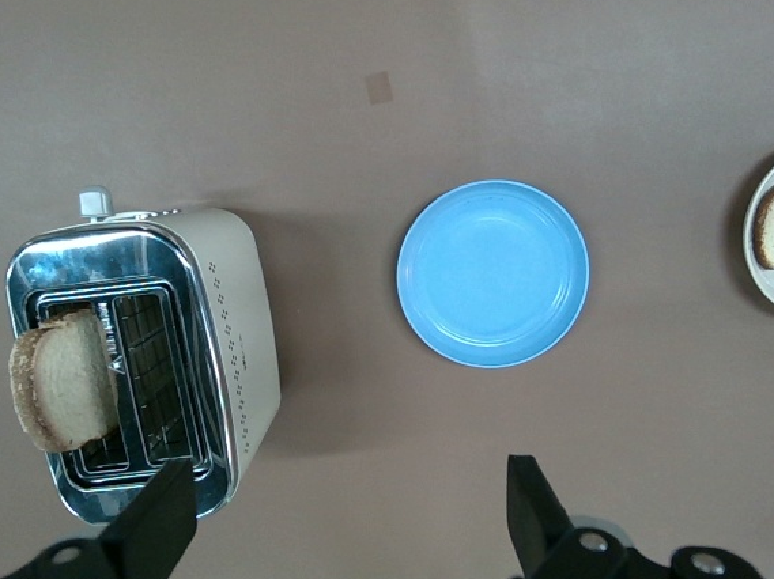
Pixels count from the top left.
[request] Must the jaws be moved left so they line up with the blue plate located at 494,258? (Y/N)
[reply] N
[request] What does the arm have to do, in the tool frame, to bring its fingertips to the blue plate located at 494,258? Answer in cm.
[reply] right: 12.2 cm, then up: 3.7 cm, then forward: 39.9 cm
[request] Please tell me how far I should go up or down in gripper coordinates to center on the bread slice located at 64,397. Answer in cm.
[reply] down: 5.0 cm
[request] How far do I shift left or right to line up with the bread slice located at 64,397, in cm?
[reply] left: 22.4 cm
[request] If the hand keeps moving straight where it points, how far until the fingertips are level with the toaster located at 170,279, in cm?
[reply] 22.8 cm
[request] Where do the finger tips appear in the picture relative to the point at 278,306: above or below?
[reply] below
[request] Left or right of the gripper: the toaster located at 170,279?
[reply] left
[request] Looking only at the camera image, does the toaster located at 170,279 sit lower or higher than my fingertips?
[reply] higher
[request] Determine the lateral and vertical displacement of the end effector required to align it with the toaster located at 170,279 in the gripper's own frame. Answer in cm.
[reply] left: 15.1 cm, then up: 3.4 cm
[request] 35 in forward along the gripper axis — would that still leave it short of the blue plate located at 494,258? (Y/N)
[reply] N
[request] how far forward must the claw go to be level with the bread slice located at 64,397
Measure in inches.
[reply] 8.3 in
